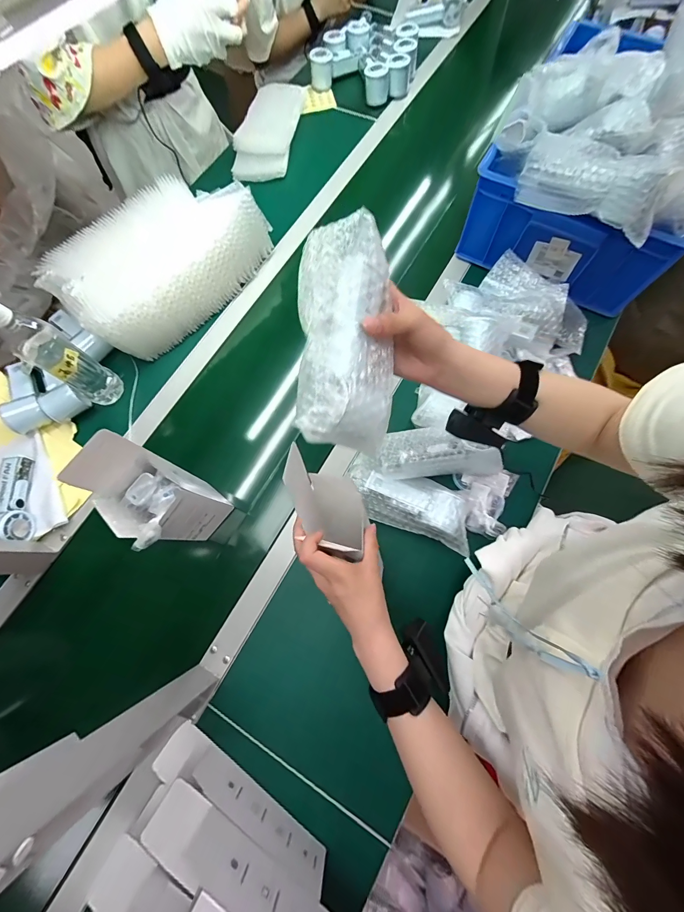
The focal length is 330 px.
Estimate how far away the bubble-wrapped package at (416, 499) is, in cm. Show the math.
Edges: (348, 472), (465, 520)
True span ≈ 19.3 cm
Span in the image = sqrt((465 - 348)^2 + (520 - 472)^2) = 126 px
Depth = focal length * true span / span in the image = 330 * 19.3 / 126 = 50.5 cm
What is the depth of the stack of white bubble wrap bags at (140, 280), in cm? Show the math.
Edges: (77, 321), (254, 199)
True span ≈ 41.4 cm
Span in the image = sqrt((254 - 77)^2 + (321 - 199)^2) = 215 px
Depth = focal length * true span / span in the image = 330 * 41.4 / 215 = 63.5 cm
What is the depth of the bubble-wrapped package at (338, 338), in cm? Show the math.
Edges: (361, 208), (358, 452)
True span ≈ 20.8 cm
Span in the image = sqrt((361 - 358)^2 + (452 - 208)^2) = 244 px
Depth = focal length * true span / span in the image = 330 * 20.8 / 244 = 28.1 cm
